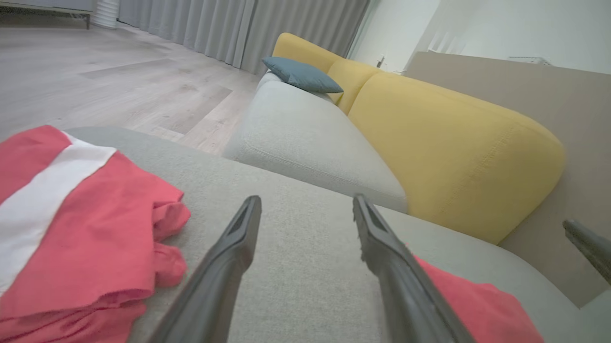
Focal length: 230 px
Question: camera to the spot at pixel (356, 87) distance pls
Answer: Approximately 161.9 centimeters

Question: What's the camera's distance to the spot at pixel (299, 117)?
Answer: Approximately 84.8 centimeters

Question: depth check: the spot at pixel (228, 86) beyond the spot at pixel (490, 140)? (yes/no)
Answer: Yes

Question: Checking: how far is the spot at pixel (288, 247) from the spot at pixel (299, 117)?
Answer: Approximately 65.4 centimeters

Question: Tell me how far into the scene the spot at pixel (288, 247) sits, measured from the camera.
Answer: Approximately 27.3 centimeters

